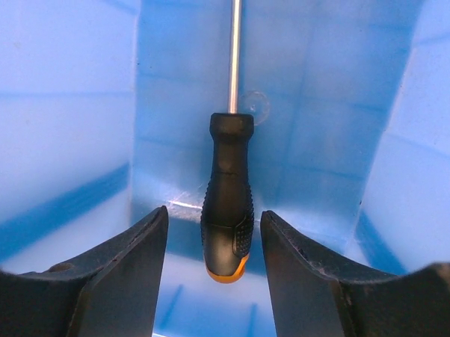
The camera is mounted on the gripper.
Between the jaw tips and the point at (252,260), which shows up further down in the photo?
the point at (252,260)
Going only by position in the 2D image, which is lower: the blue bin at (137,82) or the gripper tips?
the gripper tips
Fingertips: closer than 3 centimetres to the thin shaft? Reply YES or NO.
NO
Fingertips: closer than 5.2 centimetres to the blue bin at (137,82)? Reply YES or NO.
NO
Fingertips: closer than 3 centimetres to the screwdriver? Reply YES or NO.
YES
